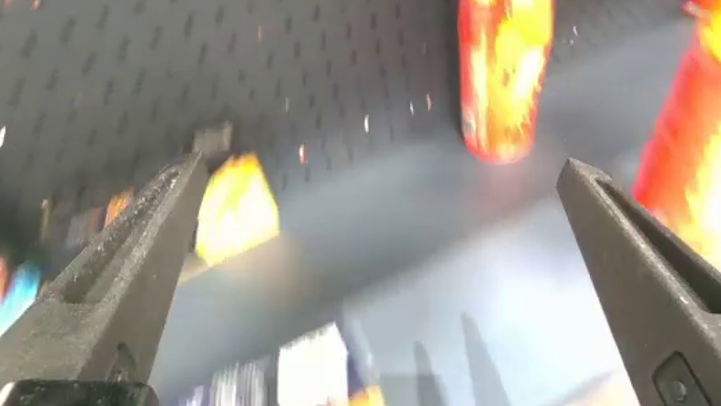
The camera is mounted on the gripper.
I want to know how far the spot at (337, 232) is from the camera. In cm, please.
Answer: 41.8
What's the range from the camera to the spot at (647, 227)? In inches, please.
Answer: 3.8
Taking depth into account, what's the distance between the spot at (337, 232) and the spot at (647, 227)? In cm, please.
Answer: 33.3
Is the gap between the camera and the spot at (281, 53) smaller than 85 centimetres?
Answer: Yes
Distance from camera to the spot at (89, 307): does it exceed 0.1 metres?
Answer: No
